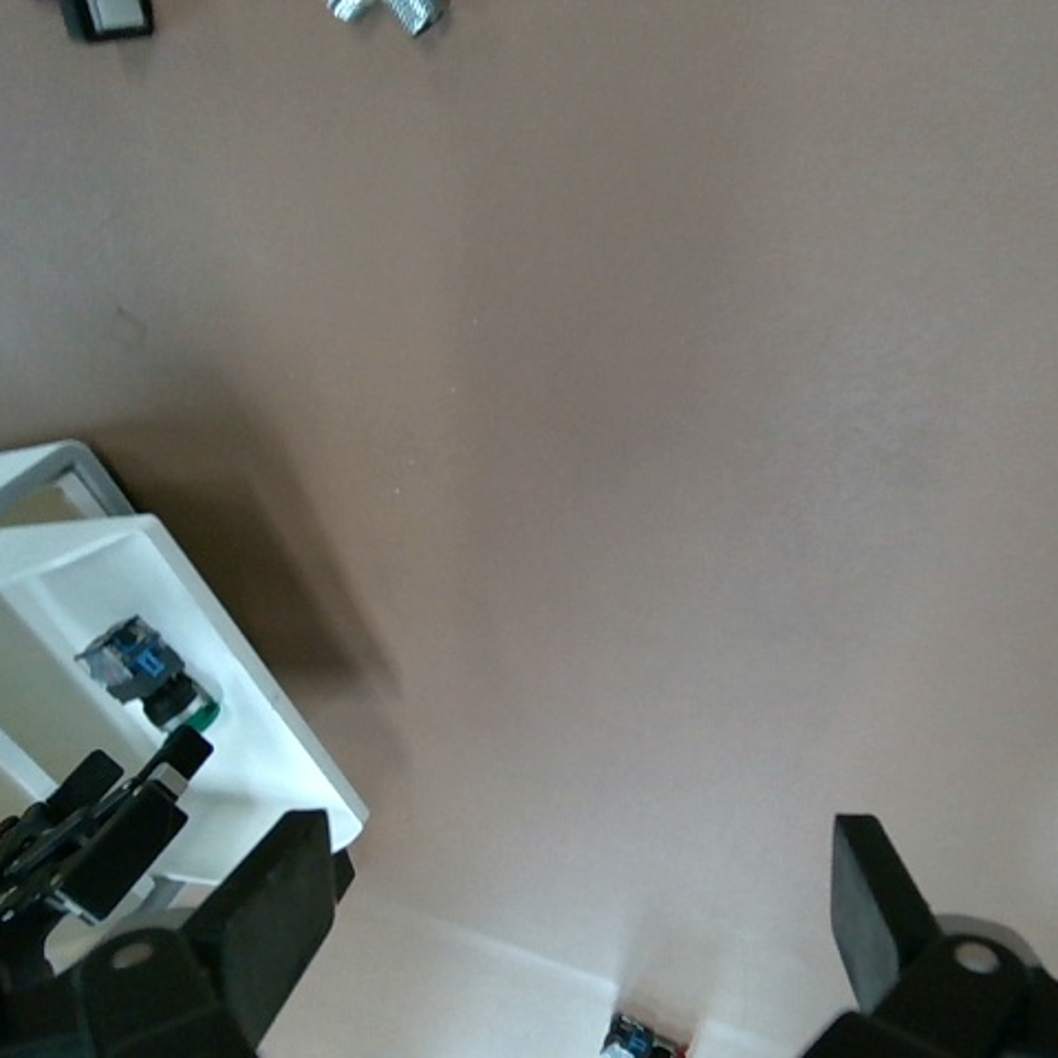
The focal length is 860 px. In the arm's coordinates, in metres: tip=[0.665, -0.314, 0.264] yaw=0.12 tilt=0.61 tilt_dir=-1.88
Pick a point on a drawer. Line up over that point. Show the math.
Drawer: pixel (254, 686)
Going straight down, the gripper lands at: (777, 327)
Error right in the image: about -0.273 m
Error up in the image: about -0.207 m
Image right, in the arm's axes = (cos(yaw), sin(yaw)) = (cos(0.12), sin(0.12)) = (0.993, 0.120)
Image up, in the arm's axes = (-sin(yaw), cos(yaw)) = (-0.120, 0.993)
Move = error right * image right + error up * image up = -0.273 * (0.993, 0.120) + (-0.207) * (-0.120, 0.993) = (-0.246, -0.238) m
Target = tip + move = (0.665, -0.314) + (-0.246, -0.238) = (0.419, -0.552) m
Distance to move = sqrt((-0.246)^2 + (-0.238)^2) = 0.342 m
Lined up before moving (within 0.02 m)? 0.342 >= 0.02, so no
